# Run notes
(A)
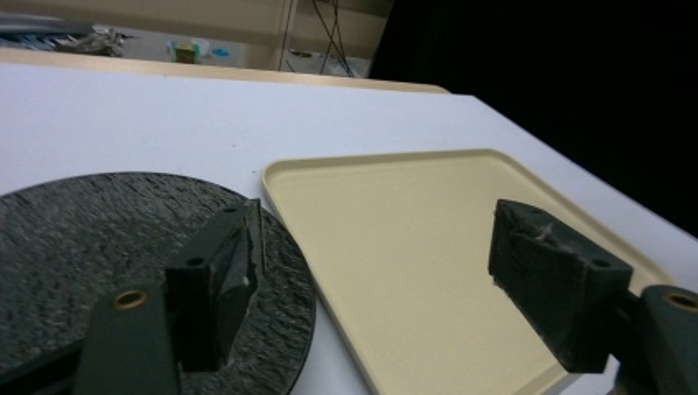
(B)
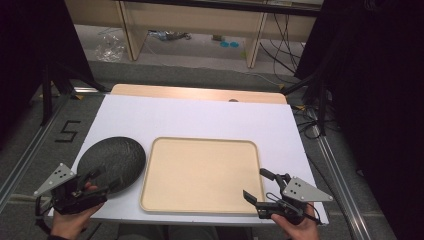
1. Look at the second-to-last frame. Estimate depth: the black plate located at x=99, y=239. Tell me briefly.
It's about 217 mm away.
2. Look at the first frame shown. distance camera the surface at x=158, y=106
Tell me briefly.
About 381 mm.
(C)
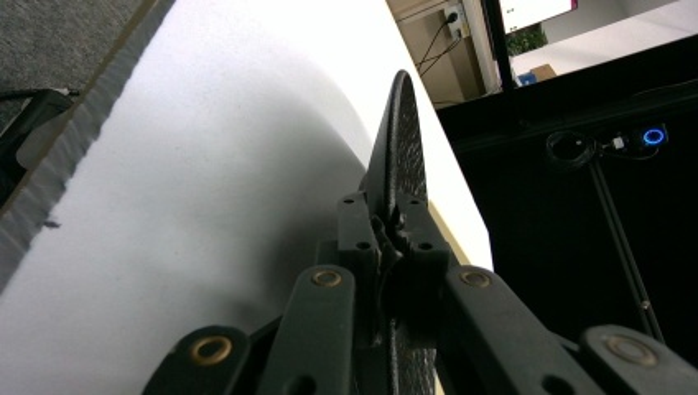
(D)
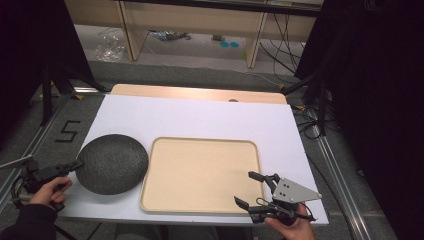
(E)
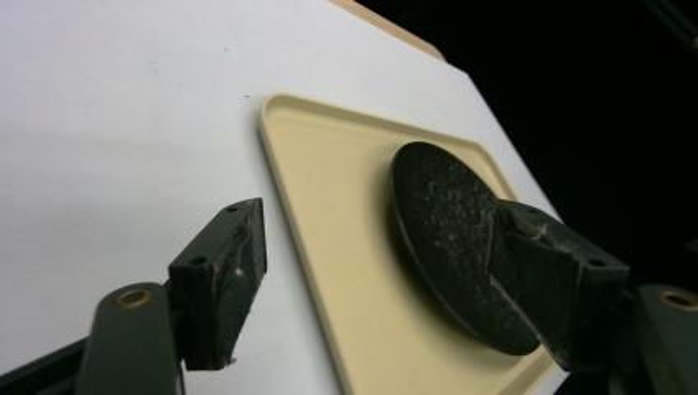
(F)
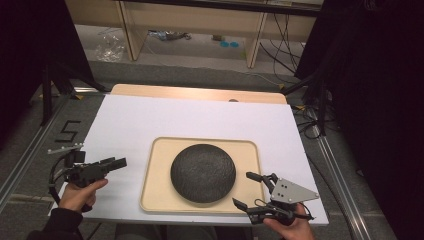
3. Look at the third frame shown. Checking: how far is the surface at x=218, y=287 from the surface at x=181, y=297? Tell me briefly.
I get 15 mm.
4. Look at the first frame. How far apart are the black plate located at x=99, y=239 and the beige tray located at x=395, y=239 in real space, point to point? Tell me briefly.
The distance is about 216 mm.
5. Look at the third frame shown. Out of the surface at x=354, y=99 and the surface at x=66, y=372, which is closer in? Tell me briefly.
the surface at x=66, y=372
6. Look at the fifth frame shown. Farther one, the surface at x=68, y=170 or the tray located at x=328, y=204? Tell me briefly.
The tray located at x=328, y=204 sits farther back.
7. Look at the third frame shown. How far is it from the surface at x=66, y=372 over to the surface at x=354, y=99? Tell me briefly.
I get 239 mm.
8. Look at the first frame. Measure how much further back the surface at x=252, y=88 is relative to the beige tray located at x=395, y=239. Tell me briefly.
Just about 170 mm.
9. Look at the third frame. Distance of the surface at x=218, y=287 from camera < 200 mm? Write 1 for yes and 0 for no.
1
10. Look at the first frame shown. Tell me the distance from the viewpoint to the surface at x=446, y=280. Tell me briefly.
I'd say 287 mm.
